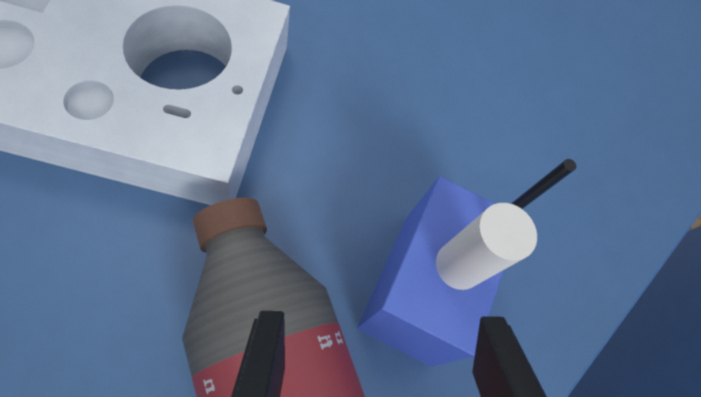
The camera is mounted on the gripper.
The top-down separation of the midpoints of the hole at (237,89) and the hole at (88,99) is 6.7 cm.
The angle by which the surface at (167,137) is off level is 0°.
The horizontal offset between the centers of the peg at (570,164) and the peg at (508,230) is 2.5 cm.
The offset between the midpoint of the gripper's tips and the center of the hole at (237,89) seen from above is 13.9 cm.
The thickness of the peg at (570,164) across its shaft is 0.5 cm.
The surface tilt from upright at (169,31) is 0°.
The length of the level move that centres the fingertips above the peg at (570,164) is 9.2 cm.
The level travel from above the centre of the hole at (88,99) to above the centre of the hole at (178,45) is 5.0 cm.
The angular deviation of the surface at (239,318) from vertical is 77°.
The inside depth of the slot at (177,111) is 0.9 cm.
